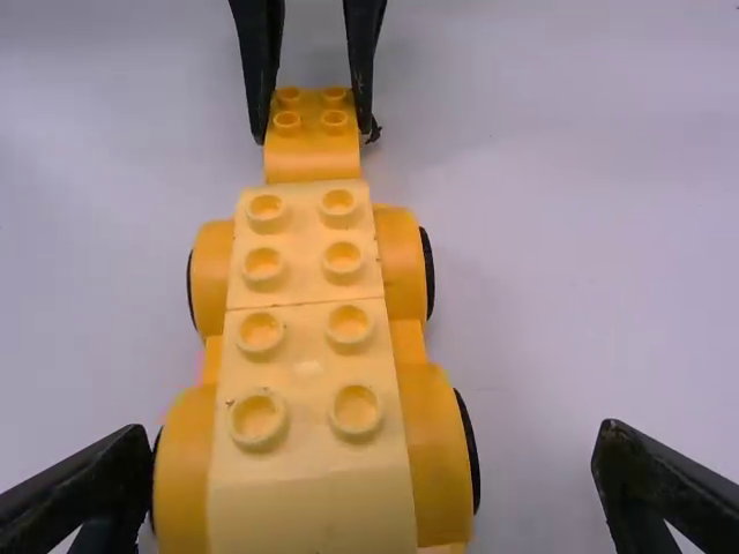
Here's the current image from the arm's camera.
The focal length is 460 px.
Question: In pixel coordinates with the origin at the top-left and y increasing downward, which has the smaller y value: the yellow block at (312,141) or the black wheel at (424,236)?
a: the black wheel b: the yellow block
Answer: b

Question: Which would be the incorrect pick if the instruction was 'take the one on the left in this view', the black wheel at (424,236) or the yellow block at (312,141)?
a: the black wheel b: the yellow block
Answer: a

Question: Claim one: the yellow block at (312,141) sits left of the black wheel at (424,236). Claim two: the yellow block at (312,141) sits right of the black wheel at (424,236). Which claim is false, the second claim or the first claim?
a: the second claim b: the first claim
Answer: a

